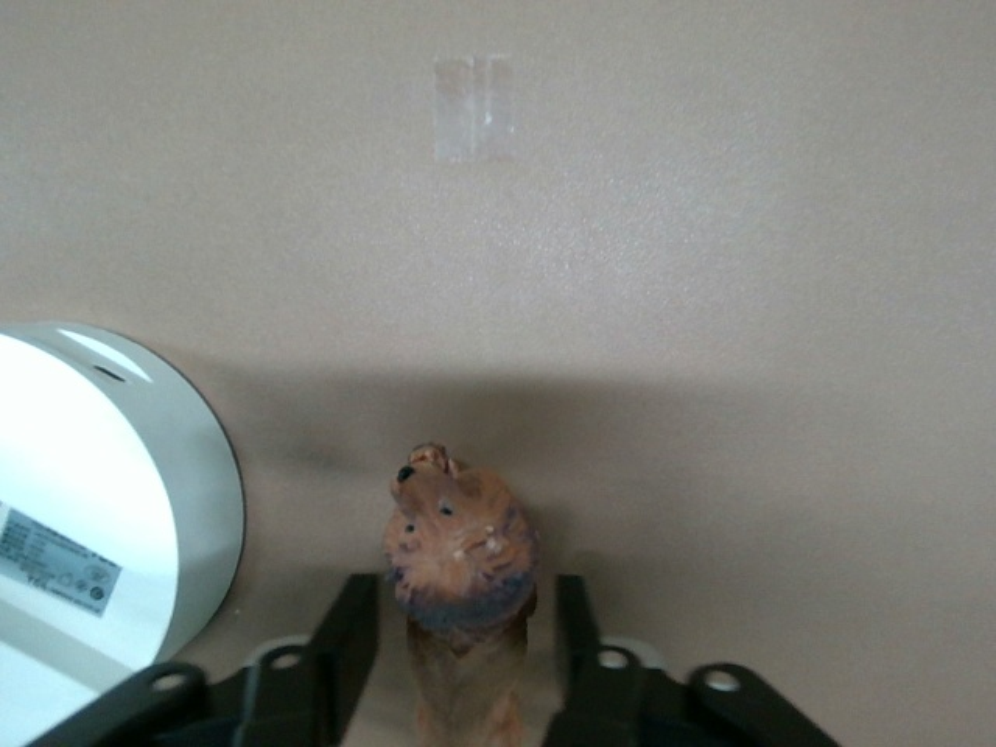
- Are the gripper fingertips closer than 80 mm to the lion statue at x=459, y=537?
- Yep
